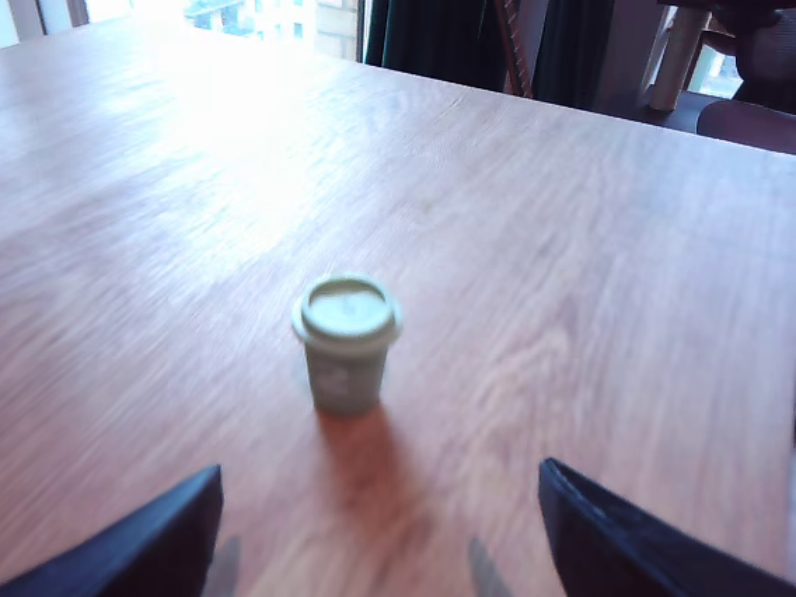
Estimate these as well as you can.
* **the mint-green coffee capsule at (x=348, y=344) maximum length (centimeters):** 4.9
* **width of the mint-green coffee capsule at (x=348, y=344) (centimeters):** 2.8
* **the table at (x=110, y=210) distance from viewpoint (centimeters):** 33.8
